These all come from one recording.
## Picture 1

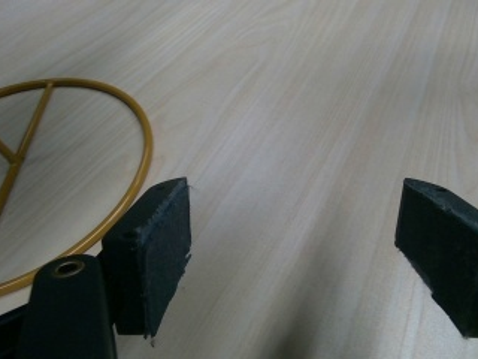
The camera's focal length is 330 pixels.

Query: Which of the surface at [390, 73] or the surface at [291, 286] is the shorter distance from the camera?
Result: Weighing the surface at [390, 73] against the surface at [291, 286] for camera distance, the nearer is the surface at [291, 286].
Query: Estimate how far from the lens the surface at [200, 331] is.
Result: Seen from the camera, the surface at [200, 331] lies at a depth of 143 millimeters.
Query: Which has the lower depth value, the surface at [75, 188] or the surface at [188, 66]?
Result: In the depth comparison of the surface at [75, 188] and the surface at [188, 66], the closer one is the surface at [75, 188].
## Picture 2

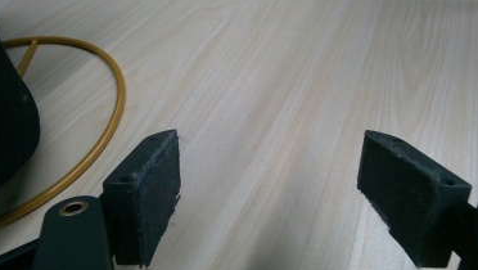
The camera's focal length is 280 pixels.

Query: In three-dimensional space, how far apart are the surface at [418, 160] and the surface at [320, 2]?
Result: Measured point to point, the surface at [418, 160] and the surface at [320, 2] are 231 millimeters apart.
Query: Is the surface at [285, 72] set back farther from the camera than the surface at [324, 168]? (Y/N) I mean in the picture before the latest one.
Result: Y
